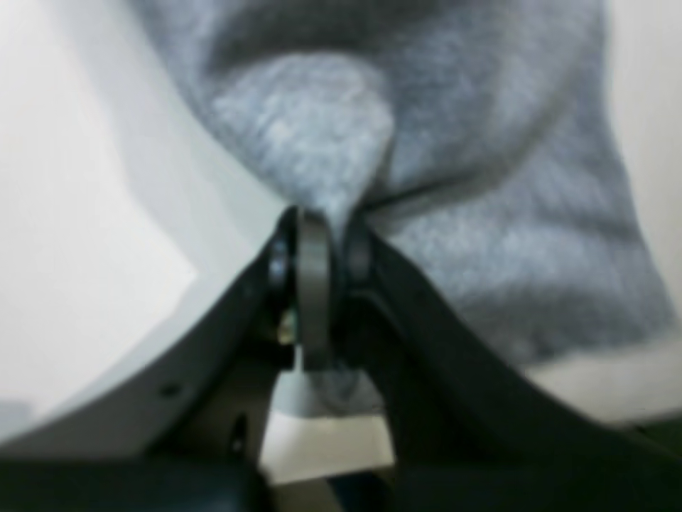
Question: Is it the spot at pixel (x=358, y=428) or the spot at pixel (x=57, y=83) that's closer to the camera? Answer in a sentence.
Answer: Looking at the spot at pixel (x=358, y=428) and the spot at pixel (x=57, y=83), the camera sits closer to the spot at pixel (x=57, y=83).

Question: The spot at pixel (x=2, y=343) is how far from the camera? No need to be exact. Answer in a sentence.
Answer: Measured from the camera, the spot at pixel (x=2, y=343) is 11 centimetres away.

Question: Can you tell how far the spot at pixel (x=57, y=404) is from the camera? No need to be exact. Answer in a sentence.
Answer: The photo places the spot at pixel (x=57, y=404) at a depth of 12 centimetres.

Question: What's the z-distance of the spot at pixel (x=73, y=318) from the camera? No need to be exact. Answer in a sentence.
Answer: Relative to the camera, the spot at pixel (x=73, y=318) sits at a depth of 11 centimetres.

Question: Not the pixel distance, the real one: how far is the spot at pixel (x=57, y=83) from the spot at pixel (x=73, y=318)? No need to be exact. Answer in a sentence.
Answer: Taking depth into account, the spot at pixel (x=57, y=83) and the spot at pixel (x=73, y=318) are 7 centimetres apart.

